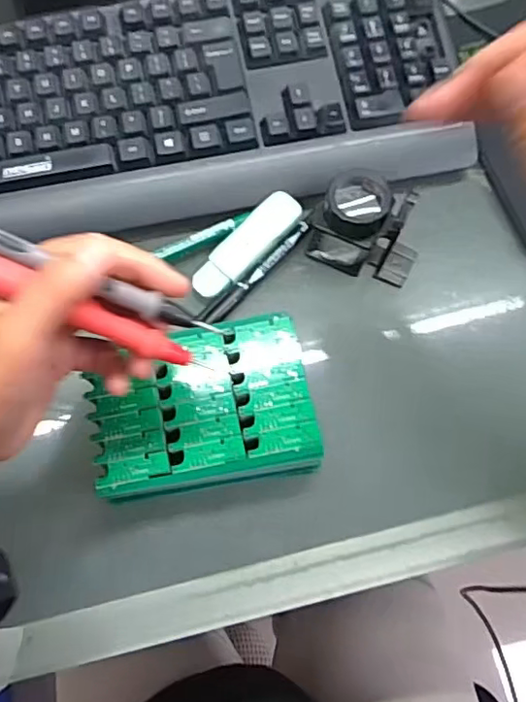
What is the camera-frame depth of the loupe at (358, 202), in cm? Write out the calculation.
Opposite edges: (323, 203), (393, 203)
Real size across the view ≈ 4.2 cm
Apparent size = 393 - 323 = 70 px
Focal length ≈ 570 px
Distance = focal length * real size / apparent size = 570 * 4.2 / 70 = 34.2 cm
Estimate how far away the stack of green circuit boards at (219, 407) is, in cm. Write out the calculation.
Opposite edges: (92, 434), (312, 396)
Real size across the view ≈ 13.5 cm
Apparent size = sqrt((312 - 92)^2 + (434 - 396)^2) = 223 px
Distance = focal length * real size / apparent size = 570 * 13.5 / 223 = 34.5 cm
